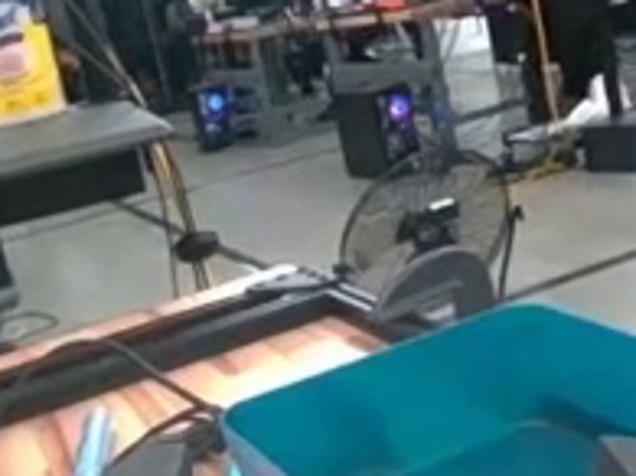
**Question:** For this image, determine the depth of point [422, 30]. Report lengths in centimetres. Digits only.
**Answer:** 585.6

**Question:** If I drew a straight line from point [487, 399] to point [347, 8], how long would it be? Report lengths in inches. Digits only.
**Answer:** 211.4

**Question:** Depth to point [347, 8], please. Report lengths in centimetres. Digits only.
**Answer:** 577.0

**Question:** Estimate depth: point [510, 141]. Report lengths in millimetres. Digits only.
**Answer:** 5256

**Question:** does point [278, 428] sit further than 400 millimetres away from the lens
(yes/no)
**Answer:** yes

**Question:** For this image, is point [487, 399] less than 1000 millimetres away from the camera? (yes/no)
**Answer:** yes

